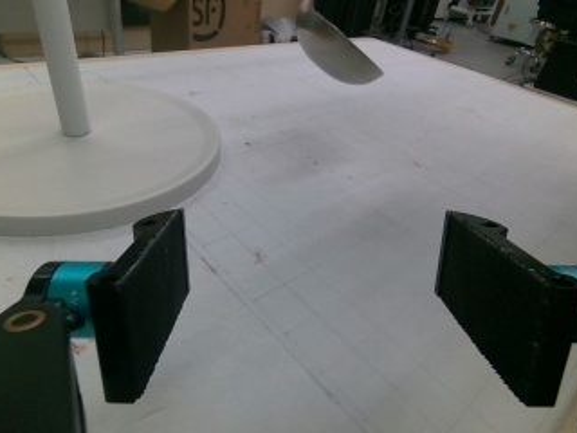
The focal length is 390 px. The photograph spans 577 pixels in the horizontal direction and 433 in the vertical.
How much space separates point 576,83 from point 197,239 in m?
3.128

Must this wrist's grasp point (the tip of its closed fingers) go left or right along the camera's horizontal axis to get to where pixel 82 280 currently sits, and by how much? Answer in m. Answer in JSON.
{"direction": "left", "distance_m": 0.048}

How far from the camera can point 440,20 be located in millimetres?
4349

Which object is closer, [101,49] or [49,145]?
[49,145]

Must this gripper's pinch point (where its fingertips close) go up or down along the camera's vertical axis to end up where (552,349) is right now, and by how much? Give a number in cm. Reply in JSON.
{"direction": "down", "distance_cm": 1.8}

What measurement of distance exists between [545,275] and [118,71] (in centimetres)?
45.1

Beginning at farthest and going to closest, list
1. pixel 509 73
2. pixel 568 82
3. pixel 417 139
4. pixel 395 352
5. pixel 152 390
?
1. pixel 509 73
2. pixel 568 82
3. pixel 417 139
4. pixel 395 352
5. pixel 152 390

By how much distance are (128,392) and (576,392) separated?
195 millimetres

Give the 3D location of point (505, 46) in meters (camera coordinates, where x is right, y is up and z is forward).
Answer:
(2.249, 1.768, 4.095)

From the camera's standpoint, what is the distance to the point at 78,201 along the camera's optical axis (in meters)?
0.215

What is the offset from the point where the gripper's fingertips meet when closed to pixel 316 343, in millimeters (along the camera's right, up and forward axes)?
(6, -51, 64)

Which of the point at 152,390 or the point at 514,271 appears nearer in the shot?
the point at 514,271

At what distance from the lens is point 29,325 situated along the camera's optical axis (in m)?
0.061

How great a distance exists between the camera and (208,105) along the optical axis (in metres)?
0.377

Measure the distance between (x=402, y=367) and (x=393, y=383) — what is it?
0.40 inches

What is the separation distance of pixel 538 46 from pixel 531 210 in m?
4.060

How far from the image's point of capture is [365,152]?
343 mm

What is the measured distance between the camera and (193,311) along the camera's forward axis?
181 millimetres

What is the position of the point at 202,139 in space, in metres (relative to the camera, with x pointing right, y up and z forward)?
(-0.066, 0.059, 0.297)

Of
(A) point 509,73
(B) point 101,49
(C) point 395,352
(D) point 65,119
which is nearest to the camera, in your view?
(C) point 395,352

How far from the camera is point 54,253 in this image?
0.196 meters

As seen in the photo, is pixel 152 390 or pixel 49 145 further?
pixel 49 145

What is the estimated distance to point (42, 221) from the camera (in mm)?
200

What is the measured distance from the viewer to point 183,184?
9.63 inches

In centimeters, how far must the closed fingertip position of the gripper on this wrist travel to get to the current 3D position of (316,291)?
9.5

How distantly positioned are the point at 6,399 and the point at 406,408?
0.149 meters

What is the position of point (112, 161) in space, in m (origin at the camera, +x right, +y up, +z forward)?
(-0.116, 0.036, 0.253)
